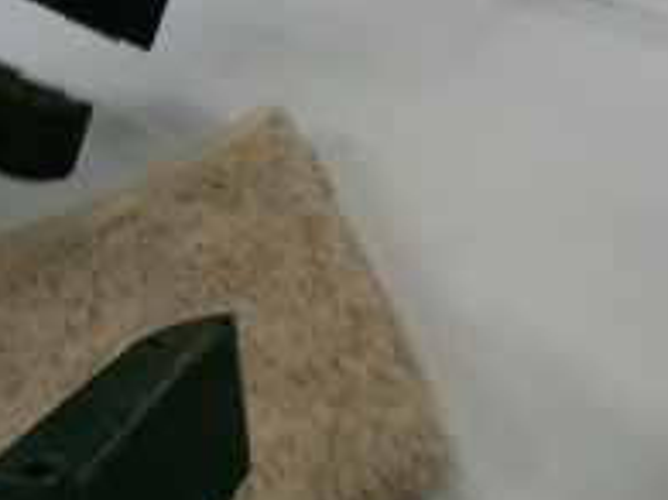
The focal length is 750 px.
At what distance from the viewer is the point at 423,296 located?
18.3 cm

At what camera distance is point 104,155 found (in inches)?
10.85

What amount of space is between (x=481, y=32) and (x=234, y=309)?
0.408ft

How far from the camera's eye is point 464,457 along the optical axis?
0.151 metres

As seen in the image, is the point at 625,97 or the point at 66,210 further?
the point at 66,210

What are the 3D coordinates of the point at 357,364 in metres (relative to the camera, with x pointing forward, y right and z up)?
(0.160, 0.006, -0.025)

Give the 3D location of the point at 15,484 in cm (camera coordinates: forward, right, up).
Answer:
(6.6, -2.5, -1.9)

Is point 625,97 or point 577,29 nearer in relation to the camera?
point 625,97

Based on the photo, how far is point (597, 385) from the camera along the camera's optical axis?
149 millimetres

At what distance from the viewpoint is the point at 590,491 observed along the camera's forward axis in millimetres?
136

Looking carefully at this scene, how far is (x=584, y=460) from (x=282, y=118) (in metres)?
0.141

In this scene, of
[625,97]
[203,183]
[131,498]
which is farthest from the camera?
[203,183]

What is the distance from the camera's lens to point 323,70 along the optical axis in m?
0.262

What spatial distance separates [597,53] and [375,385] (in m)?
0.128

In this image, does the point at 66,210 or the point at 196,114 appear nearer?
the point at 66,210

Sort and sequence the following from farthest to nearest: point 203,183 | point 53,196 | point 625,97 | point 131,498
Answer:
point 53,196 > point 203,183 > point 625,97 > point 131,498

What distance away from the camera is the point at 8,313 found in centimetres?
21.8

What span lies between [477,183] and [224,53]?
132mm

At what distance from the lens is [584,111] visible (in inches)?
7.99

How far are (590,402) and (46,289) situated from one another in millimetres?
149

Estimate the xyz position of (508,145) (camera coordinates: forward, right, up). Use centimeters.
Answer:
(20.6, 4.9, 2.9)

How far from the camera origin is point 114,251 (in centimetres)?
22.0

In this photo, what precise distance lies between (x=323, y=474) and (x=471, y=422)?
3.3cm
